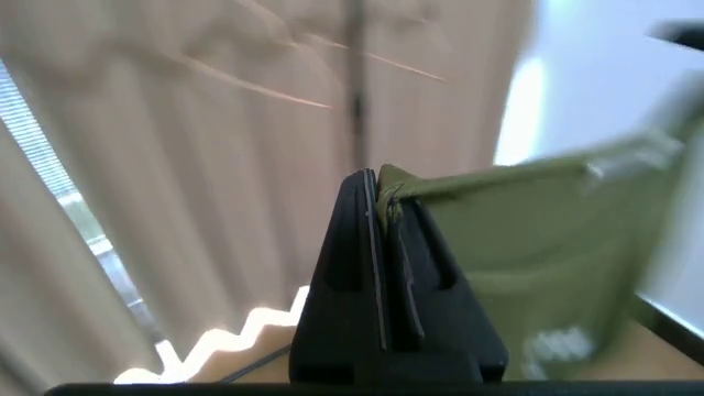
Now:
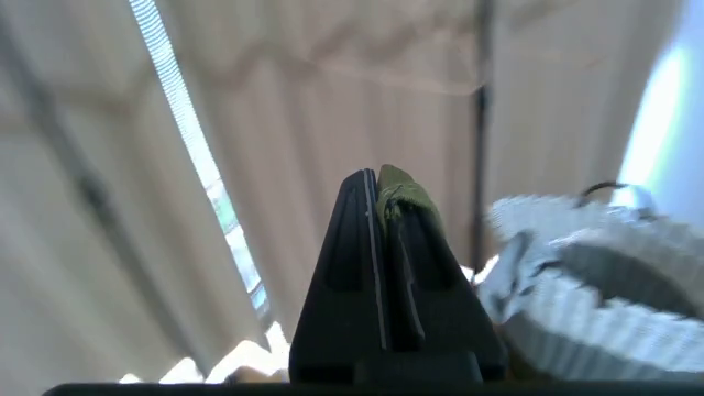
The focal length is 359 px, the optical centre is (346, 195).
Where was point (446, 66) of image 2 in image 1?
[327, 71]
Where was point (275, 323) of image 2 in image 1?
[166, 342]
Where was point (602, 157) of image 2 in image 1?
[478, 154]
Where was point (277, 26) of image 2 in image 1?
[133, 24]
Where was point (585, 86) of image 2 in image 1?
[459, 90]
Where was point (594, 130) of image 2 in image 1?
[470, 130]
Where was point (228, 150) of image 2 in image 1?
[85, 161]
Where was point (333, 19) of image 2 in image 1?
[200, 19]
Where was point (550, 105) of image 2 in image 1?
[430, 107]
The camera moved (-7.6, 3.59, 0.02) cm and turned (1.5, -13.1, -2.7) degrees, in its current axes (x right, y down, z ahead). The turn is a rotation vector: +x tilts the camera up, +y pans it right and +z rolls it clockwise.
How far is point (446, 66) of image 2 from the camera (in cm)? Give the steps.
In image 1: (327, 71)
Lens distortion: small
Without the rotation = (327, 71) rotated by (-1.5, 13.1, 2.7) degrees = (415, 81)
Parallax in x = 415 − 446 = -31 px
Pixels from centre = 415 − 346 = 69 px
Depth = (focal length × move right − pixels from centre × move ahead) / parallax = (359 × (-7.6) − 69 × 0.02) / (-31) = (-2728.4 − 1.38) / (-31) = -2729.78 / (-31) = 88.1 cm
